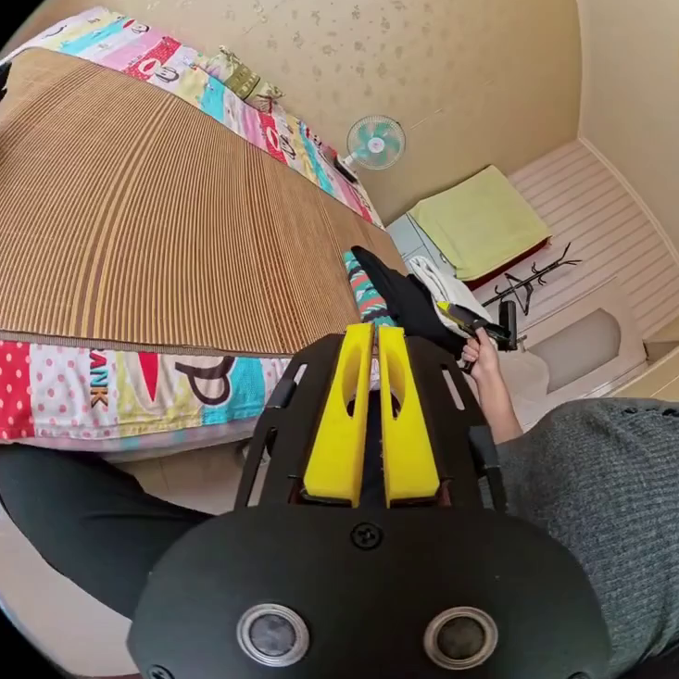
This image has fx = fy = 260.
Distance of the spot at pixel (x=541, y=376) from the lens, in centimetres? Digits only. 203.6
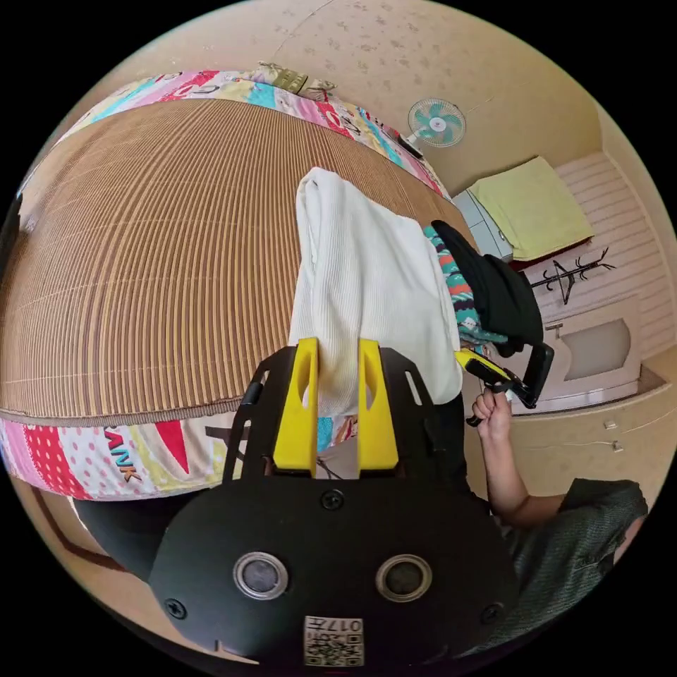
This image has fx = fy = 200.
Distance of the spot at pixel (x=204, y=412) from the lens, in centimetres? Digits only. 18.7
